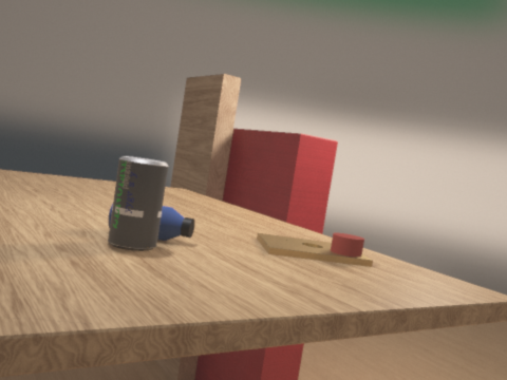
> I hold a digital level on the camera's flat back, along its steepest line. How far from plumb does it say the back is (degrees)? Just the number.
4
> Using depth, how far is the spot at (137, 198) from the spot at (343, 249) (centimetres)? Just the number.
35.2
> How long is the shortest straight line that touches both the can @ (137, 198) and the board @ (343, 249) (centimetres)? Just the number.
18.2
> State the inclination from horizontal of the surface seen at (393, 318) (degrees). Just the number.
90
